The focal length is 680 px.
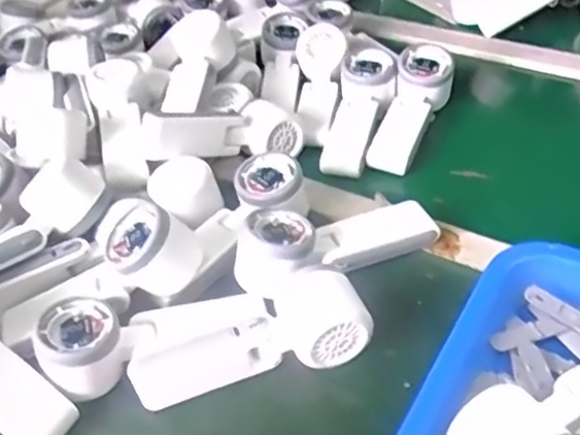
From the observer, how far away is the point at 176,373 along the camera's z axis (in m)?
0.471

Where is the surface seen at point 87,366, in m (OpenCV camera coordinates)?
(-0.140, 0.103, 0.464)

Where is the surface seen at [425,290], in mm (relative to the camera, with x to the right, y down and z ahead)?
(108, 58, 542)

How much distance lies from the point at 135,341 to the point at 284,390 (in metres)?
0.116

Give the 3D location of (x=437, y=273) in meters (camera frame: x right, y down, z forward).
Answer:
(0.119, 0.045, 0.550)

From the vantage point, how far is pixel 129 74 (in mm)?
679

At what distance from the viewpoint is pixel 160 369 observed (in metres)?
0.465

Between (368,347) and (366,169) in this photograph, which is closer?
(368,347)

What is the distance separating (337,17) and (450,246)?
1.254 feet

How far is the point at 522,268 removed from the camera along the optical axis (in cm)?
50.8

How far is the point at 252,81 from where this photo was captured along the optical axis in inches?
30.10

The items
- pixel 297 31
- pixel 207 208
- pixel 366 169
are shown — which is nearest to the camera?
pixel 207 208

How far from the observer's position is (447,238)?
577 mm

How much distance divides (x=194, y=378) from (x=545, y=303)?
25.8 cm

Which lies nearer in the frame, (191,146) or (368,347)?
(368,347)

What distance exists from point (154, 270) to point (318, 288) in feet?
0.404

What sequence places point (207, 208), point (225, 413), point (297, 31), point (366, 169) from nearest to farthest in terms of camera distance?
1. point (225, 413)
2. point (207, 208)
3. point (366, 169)
4. point (297, 31)

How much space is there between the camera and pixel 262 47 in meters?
0.823

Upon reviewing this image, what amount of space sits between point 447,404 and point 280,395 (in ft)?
0.378

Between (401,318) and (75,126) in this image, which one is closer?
(401,318)

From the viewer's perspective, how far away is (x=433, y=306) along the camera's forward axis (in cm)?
53.2

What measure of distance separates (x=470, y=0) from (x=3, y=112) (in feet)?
1.942

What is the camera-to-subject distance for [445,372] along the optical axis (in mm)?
439
